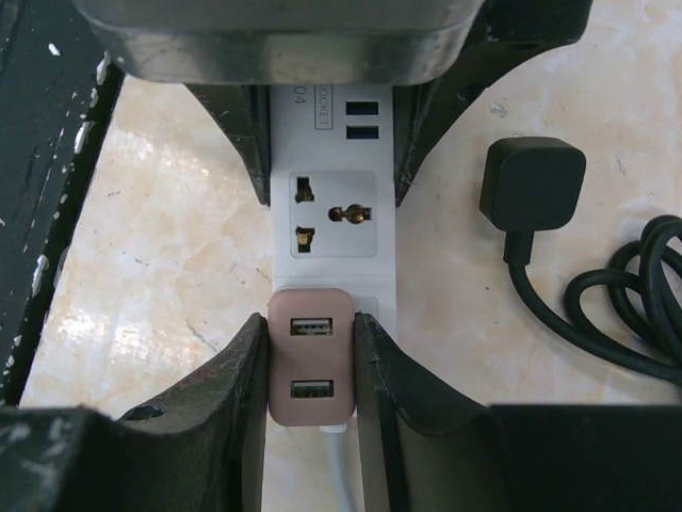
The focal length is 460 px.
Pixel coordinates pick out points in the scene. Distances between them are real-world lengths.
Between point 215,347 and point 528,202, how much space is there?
0.482 ft

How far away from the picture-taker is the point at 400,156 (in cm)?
17.1

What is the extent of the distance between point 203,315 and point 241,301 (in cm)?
1.8

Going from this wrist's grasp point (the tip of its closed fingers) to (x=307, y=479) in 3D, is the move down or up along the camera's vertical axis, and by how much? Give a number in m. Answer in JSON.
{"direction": "down", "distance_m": 0.082}

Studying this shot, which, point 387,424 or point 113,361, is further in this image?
point 113,361

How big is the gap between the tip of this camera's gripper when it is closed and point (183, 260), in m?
0.087

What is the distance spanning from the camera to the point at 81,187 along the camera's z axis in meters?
0.201

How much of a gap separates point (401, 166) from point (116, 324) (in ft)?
0.467

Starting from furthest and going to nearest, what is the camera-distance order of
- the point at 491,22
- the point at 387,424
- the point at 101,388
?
the point at 101,388 > the point at 491,22 > the point at 387,424

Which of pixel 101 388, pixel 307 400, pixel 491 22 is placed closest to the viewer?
pixel 491 22

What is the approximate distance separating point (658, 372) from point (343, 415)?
14.9 centimetres

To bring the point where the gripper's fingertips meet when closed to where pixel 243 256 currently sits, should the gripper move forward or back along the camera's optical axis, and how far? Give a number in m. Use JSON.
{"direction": "forward", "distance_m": 0.059}

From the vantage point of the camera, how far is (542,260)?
21.8 cm

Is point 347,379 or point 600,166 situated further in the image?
point 600,166

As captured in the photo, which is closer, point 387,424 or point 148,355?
point 387,424

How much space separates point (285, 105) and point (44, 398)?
16.8cm

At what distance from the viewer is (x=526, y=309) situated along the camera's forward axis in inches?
8.58

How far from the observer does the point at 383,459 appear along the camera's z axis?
71 millimetres

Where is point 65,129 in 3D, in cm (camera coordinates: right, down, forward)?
(-12.1, -5.5, 19.9)

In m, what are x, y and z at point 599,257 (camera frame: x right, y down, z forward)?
(0.123, 0.001, 0.220)

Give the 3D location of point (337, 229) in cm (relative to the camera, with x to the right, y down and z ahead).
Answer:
(-0.2, -1.0, 18.0)

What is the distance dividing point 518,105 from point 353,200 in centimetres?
9.8

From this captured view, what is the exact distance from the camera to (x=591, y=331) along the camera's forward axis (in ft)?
0.700

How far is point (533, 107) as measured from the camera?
216 mm

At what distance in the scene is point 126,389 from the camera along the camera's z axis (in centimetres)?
20.5

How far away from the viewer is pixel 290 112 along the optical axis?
17.7 cm

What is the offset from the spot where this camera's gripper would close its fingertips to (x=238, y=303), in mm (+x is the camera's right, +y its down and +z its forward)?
(-39, 0, 59)
